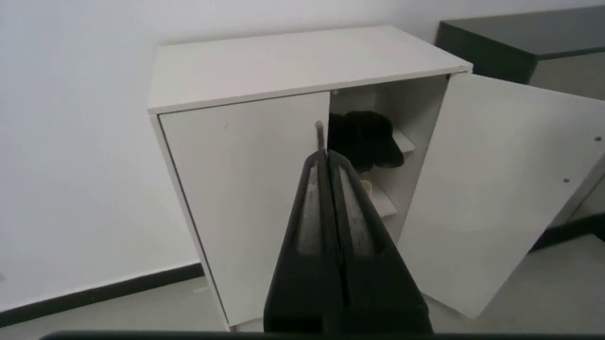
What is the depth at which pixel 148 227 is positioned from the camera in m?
0.824

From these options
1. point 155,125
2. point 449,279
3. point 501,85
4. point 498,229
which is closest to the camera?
point 155,125

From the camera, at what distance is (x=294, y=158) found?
0.483 m

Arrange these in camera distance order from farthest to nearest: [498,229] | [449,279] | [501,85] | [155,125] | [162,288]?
[162,288]
[449,279]
[498,229]
[501,85]
[155,125]

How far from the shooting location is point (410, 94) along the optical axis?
63.7 cm

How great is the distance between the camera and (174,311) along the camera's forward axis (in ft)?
3.017

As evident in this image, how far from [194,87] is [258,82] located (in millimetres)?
84

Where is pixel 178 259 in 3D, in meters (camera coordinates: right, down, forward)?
(-0.371, 0.258, 0.932)

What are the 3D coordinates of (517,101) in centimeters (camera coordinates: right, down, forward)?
(32.8, -10.9, 46.8)

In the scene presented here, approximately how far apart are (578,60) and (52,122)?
989 millimetres

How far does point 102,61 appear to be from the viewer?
561 mm

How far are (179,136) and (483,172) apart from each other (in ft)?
1.682

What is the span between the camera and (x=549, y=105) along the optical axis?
0.449 m

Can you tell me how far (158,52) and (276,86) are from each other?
0.266 meters

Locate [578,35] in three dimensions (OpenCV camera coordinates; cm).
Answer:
(55.1, -27.5, 61.6)

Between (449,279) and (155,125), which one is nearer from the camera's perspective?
(155,125)

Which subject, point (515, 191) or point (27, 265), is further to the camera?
point (27, 265)

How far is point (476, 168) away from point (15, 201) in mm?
948

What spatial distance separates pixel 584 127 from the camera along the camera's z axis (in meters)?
0.443

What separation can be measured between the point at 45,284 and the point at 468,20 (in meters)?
1.271

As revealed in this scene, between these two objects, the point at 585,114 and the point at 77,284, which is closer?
the point at 585,114

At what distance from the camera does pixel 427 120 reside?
0.596 metres

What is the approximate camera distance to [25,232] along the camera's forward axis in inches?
28.60
